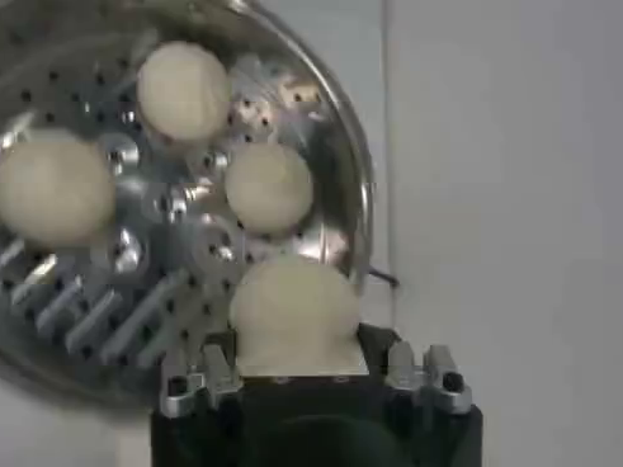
Operator: If I'm looking through this camera, how far away is the spot at (319, 177)? In mm, please.
Robot: 349 mm
Operator: Estimate how far from the lens the spot at (79, 440) is. In mm, please.
Robot: 373 mm
Operator: From this vantage point, how far off is the spot at (376, 272)? In mm, please.
Robot: 563 mm
Operator: Estimate the camera's range to the spot at (609, 277). In mm, please.
Robot: 345 mm
Operator: the depth at the spot at (278, 197)? In mm, please.
Robot: 317 mm
Operator: What depth does the camera see the spot at (13, 259) at? In mm, please.
Robot: 261 mm
